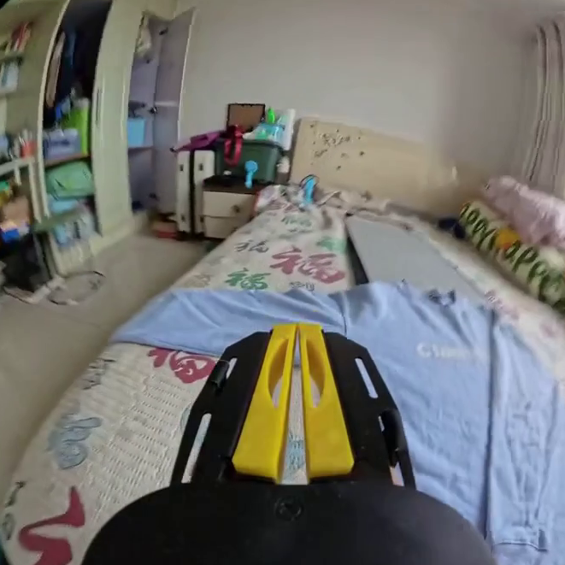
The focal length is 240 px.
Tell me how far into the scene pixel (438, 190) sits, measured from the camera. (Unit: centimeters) About 244.7 centimeters.
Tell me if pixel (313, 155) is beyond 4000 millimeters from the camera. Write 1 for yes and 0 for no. 0
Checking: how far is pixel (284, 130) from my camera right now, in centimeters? The depth is 263.8 centimeters.
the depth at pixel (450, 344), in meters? About 0.772 meters from the camera.
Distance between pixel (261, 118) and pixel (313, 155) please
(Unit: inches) Approximately 31.7 inches.
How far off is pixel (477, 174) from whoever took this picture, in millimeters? It's about 2207 millimeters away.
